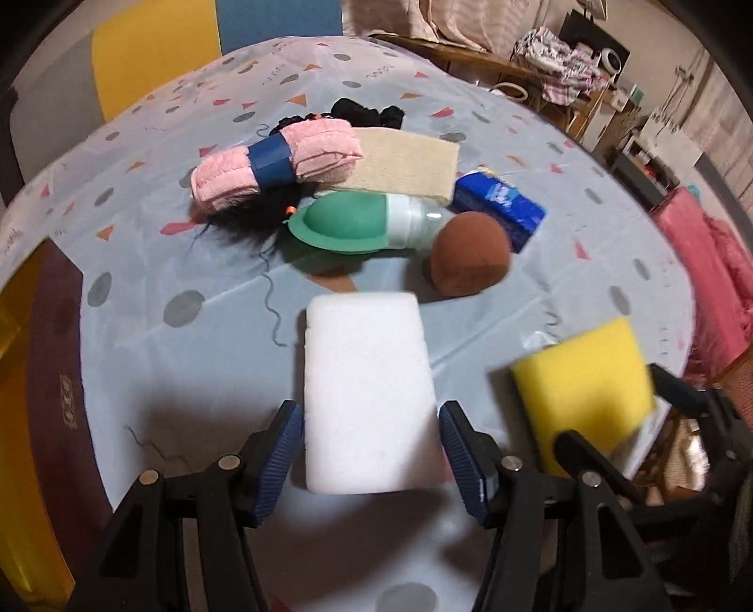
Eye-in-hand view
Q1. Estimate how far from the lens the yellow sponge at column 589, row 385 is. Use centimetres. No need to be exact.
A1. 12 cm

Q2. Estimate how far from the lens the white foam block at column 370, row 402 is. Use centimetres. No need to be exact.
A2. 12 cm

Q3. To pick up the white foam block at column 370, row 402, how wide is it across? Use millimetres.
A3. 56 mm

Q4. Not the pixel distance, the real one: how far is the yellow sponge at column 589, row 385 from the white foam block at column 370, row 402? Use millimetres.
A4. 113 mm

